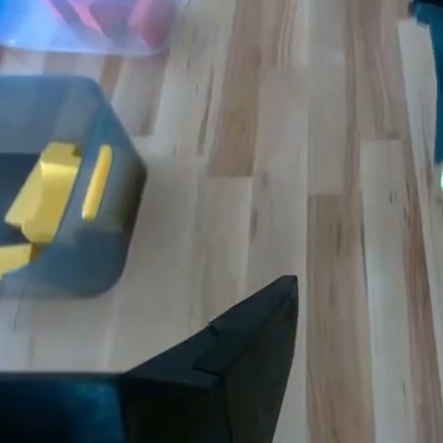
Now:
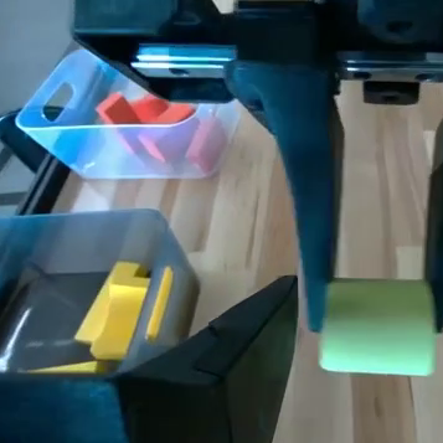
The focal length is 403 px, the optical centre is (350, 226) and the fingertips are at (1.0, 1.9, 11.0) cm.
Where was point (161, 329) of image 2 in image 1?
[100, 211]
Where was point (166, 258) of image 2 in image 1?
[105, 136]
